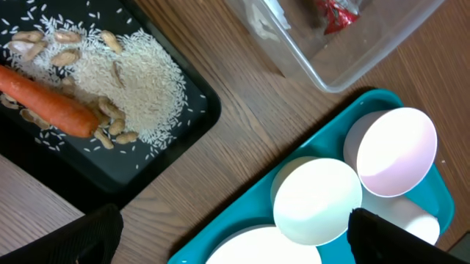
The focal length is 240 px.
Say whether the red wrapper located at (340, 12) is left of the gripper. no
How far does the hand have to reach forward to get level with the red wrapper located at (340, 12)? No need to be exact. 19 centimeters ahead.
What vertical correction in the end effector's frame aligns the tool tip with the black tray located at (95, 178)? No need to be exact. You'd move 10 centimeters down.
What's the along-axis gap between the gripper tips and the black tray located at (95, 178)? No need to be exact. 16 centimeters along the approach axis.
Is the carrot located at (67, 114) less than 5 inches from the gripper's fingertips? no
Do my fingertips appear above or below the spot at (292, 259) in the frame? In the frame, the fingertips are above the spot at (292, 259).
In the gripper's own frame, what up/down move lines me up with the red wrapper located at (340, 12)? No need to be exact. The gripper should go 8 centimeters up.
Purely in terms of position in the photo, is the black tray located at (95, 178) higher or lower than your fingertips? In the photo, the black tray located at (95, 178) appears higher than the fingertips.
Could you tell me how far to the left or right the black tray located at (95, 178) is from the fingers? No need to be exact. 16 centimeters left or so.
